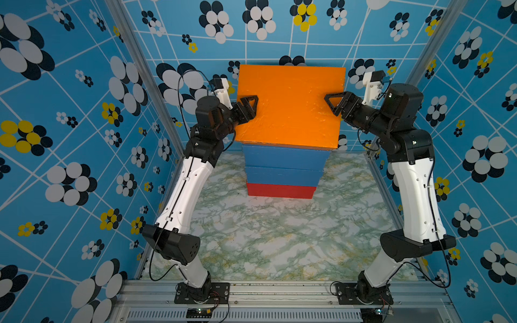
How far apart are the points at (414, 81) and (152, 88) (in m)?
1.191
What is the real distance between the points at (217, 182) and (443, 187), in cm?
100.9
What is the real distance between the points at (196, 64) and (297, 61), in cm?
44.7
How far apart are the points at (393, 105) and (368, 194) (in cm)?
70.3
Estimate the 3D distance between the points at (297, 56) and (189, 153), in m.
0.654
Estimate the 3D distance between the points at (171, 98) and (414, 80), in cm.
113.5
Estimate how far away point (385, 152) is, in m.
0.446
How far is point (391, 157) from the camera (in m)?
0.449
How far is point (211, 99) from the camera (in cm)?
50.2
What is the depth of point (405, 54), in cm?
83.4
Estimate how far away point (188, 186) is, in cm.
46.7
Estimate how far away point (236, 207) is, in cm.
99.2
